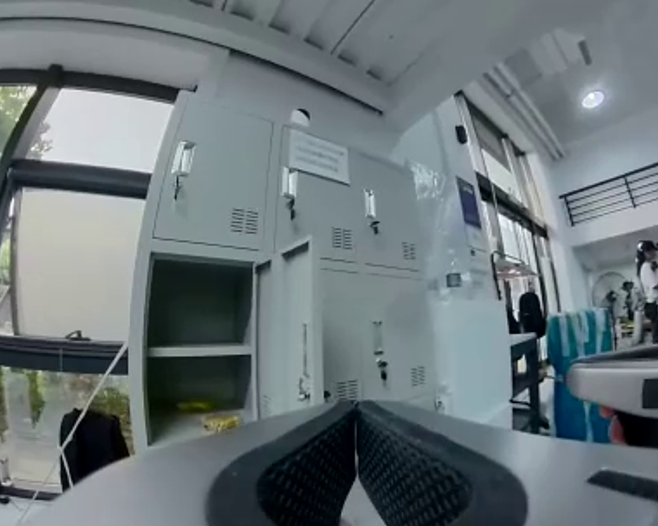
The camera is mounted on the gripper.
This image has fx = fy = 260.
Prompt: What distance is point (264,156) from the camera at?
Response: About 715 mm from the camera.

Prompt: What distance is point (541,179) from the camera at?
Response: About 4580 mm from the camera.

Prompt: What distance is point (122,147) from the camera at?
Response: About 1173 mm from the camera.

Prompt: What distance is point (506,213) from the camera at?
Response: About 3316 mm from the camera.

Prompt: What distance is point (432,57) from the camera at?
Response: About 1398 mm from the camera.

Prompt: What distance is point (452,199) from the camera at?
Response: About 1291 mm from the camera.

